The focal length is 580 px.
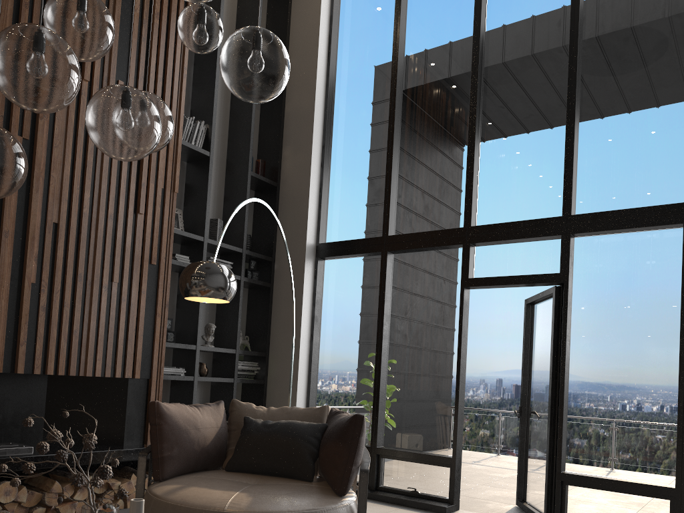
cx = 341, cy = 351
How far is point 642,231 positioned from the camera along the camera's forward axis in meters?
4.48

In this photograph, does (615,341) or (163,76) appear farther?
(163,76)

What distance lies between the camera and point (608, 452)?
4503 mm

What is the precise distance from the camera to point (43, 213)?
4132mm

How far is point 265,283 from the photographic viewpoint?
621cm

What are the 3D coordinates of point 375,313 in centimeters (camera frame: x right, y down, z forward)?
(34, -38, 583)

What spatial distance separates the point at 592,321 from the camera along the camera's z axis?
4.64 m

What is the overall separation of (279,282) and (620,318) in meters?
3.35

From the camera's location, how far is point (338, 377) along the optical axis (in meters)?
6.04

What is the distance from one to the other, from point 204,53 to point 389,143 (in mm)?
3819

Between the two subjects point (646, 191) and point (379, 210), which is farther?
point (379, 210)

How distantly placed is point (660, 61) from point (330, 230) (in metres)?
3.24

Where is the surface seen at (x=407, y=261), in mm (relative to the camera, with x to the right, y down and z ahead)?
(637, -874, 5664)

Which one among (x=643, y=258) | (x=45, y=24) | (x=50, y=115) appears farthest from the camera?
(x=643, y=258)

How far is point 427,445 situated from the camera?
5.40m

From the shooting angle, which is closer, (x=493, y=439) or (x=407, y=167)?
(x=407, y=167)

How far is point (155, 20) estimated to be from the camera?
4803mm

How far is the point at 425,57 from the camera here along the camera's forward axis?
5720 millimetres

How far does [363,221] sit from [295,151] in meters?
1.11

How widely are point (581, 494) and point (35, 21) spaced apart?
528cm

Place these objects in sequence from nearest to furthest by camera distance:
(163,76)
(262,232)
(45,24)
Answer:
(45,24) → (163,76) → (262,232)

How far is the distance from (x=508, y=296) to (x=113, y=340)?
2019 cm

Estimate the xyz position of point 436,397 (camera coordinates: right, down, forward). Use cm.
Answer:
(87, 42, 538)
